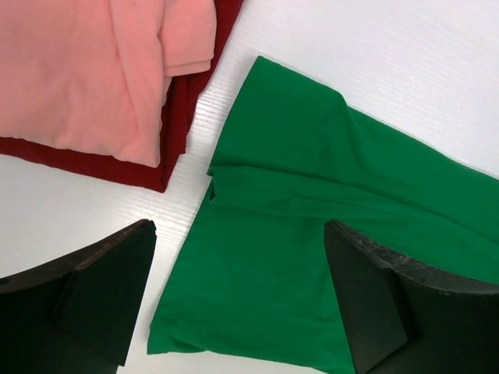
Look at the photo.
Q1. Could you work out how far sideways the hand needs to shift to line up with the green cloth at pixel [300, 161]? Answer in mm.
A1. 49 millimetres right

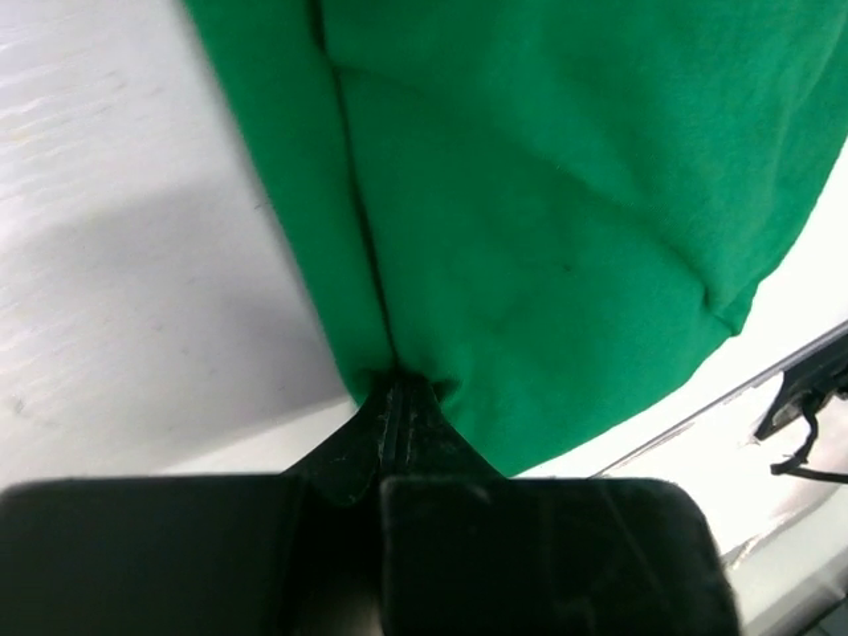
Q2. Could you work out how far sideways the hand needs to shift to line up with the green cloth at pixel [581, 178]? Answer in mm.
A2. 39 millimetres right

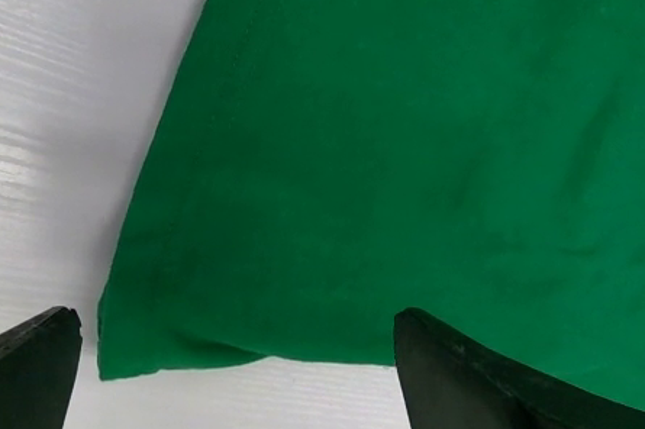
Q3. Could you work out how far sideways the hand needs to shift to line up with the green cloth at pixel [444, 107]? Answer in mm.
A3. 66 millimetres right

